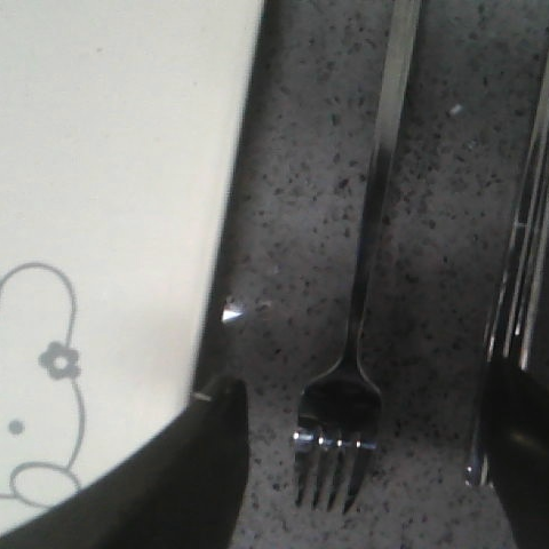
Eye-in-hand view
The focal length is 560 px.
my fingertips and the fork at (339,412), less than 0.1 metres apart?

Yes.

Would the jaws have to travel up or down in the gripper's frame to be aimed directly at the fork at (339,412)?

Down.

